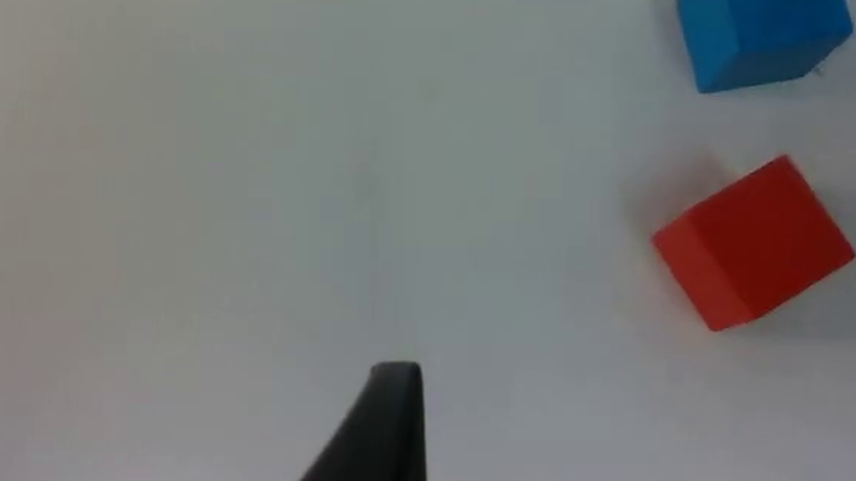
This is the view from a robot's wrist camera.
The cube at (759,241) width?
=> About 6.4 centimeters.
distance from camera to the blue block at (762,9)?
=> 38.3 centimeters from the camera.
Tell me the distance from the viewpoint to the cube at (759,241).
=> Approximately 35.6 centimeters.
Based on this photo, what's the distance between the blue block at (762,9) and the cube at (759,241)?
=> Around 9.7 centimeters.
